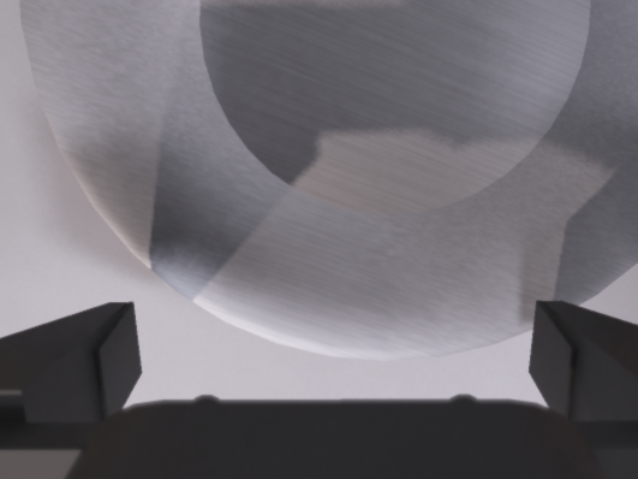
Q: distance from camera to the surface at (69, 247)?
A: The depth is 15.9 cm.
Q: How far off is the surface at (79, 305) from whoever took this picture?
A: Depth: 16.4 cm.
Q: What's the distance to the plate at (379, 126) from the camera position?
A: Around 14.4 cm.
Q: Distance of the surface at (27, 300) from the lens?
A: Close to 16.3 cm.
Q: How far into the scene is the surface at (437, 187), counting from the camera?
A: I'd estimate 14.9 cm.
